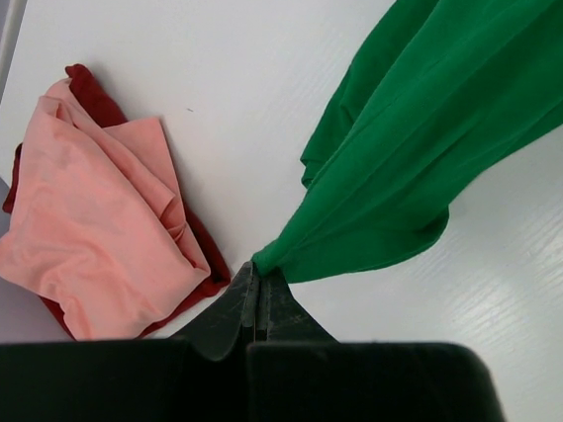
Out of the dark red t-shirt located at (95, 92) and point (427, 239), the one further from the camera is the dark red t-shirt located at (95, 92).
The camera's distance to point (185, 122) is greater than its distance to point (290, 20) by 6.4 cm.
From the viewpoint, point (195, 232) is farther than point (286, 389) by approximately 32.8 cm.
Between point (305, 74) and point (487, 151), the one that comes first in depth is point (487, 151).
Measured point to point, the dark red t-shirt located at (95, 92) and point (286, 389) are 40.7 cm apart.
